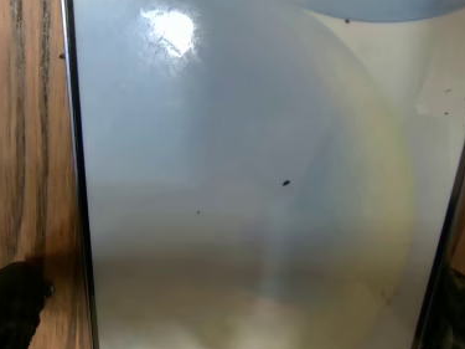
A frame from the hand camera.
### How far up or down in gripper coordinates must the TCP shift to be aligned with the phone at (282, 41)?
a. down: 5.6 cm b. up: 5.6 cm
b. up: 5.6 cm

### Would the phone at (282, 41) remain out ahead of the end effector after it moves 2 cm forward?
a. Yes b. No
b. No

